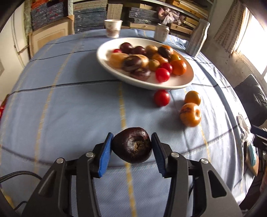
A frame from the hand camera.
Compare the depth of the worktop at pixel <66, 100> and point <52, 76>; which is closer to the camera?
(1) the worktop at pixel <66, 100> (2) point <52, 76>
1
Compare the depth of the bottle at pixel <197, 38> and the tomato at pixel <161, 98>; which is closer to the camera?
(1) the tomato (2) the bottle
1
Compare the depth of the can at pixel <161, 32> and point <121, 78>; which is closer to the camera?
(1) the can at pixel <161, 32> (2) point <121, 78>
2
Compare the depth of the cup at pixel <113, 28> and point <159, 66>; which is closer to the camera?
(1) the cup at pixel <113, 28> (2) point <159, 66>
2
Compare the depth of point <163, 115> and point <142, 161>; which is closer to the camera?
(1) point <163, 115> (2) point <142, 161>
2
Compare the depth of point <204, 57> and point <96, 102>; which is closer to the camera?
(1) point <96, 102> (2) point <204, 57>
1
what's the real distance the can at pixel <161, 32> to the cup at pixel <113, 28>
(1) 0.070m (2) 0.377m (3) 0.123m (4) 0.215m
4
